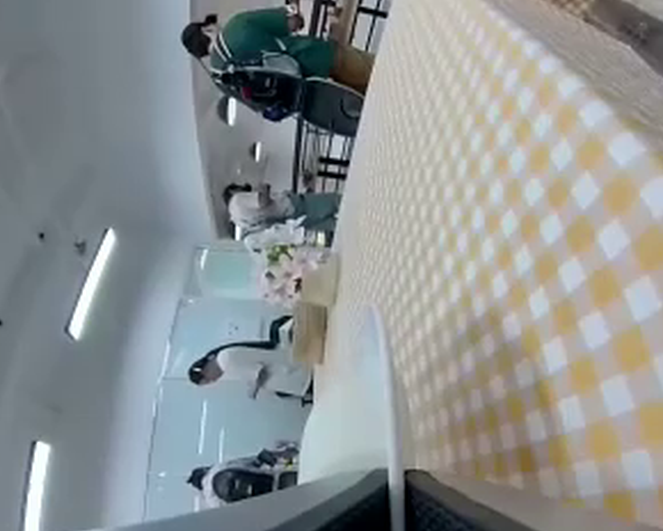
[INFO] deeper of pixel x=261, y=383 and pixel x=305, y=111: pixel x=261, y=383
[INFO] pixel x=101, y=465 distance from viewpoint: 2.96 m
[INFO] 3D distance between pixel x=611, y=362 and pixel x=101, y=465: 4.25 m
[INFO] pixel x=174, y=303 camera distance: 4.25 m
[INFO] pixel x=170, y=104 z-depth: 3.52 m
